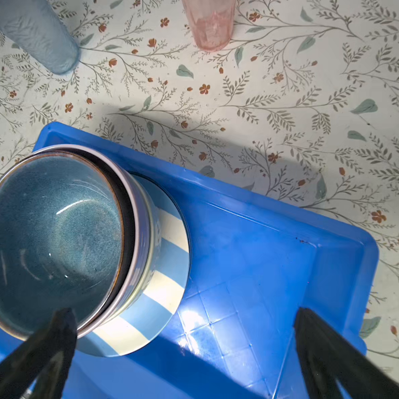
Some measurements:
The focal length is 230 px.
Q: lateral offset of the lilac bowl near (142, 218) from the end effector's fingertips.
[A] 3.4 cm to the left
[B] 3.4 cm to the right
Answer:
[A] 3.4 cm to the left
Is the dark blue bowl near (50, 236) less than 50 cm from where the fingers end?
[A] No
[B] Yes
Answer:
[B] Yes
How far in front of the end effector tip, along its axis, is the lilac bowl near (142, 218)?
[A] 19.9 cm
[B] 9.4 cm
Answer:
[B] 9.4 cm
